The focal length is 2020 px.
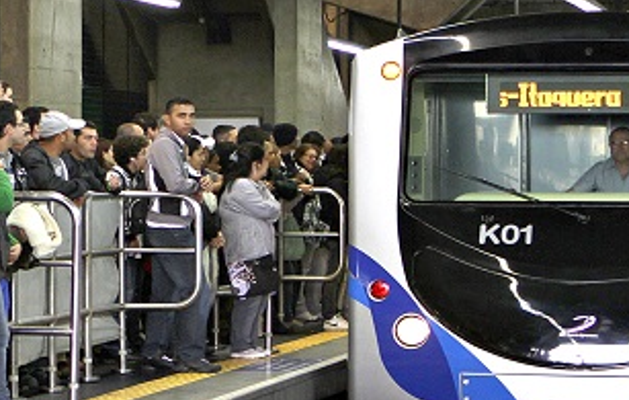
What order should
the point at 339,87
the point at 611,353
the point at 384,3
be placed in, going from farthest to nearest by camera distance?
1. the point at 384,3
2. the point at 339,87
3. the point at 611,353

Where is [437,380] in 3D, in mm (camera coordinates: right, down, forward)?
(640, 939, 10531)

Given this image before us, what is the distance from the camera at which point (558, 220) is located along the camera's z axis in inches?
419

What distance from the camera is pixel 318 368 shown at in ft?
44.0

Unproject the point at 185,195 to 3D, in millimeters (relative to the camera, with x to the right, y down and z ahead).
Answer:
(-787, -26, 12291)

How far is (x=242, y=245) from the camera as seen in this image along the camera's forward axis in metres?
13.4

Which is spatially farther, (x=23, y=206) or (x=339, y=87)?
(x=339, y=87)

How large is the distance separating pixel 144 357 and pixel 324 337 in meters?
3.43

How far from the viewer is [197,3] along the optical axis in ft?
114

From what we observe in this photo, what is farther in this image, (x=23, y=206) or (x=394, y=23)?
(x=394, y=23)

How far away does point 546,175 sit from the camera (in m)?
10.8

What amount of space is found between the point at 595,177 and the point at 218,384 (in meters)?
2.83

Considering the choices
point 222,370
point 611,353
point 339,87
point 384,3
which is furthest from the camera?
point 384,3

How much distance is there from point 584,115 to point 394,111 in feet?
3.29

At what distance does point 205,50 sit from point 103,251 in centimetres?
2355

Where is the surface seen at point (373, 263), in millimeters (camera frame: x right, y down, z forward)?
(316, 338, 10770)

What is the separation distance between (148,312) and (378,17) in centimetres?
2534

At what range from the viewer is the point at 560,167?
1081 centimetres

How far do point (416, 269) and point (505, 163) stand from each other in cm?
74

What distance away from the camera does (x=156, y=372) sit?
13.0 metres

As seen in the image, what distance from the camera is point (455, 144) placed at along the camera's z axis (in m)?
10.9

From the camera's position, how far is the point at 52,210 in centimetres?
1186

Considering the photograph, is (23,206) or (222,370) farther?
(222,370)
